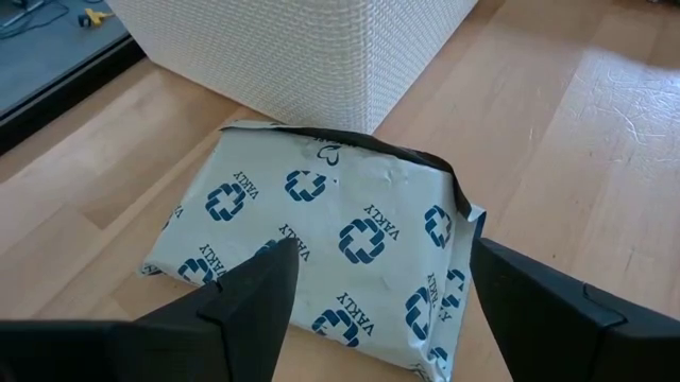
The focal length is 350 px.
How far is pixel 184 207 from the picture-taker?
21.0 cm

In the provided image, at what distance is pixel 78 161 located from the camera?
0.957ft

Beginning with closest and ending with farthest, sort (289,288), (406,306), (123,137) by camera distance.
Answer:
(289,288) < (406,306) < (123,137)

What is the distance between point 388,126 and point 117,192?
0.224 meters

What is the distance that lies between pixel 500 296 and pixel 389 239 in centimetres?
9.8

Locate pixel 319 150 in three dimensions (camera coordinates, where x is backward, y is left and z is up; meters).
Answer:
(-0.215, 0.015, 0.028)

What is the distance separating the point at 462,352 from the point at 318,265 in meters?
0.095

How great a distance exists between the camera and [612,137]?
10.42 inches

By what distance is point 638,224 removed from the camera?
22.4 centimetres

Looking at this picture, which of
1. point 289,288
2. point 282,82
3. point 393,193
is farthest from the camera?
point 282,82

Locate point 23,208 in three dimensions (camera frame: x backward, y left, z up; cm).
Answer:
(-26.8, 25.1, -1.1)

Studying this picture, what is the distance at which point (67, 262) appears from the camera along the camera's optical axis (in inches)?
9.41

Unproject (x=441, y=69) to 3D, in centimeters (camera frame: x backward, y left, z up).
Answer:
(-32.2, -9.2, 11.8)

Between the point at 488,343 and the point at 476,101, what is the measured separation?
0.648 feet

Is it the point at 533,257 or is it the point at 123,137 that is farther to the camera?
the point at 123,137

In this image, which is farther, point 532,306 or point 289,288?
point 289,288

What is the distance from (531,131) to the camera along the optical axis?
0.899 ft

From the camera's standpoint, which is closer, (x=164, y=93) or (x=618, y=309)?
(x=618, y=309)

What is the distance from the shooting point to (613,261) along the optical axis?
0.212m

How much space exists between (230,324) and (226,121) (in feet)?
0.889

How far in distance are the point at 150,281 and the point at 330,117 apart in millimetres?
168

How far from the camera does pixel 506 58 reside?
324 mm

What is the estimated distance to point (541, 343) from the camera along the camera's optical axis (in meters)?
0.071
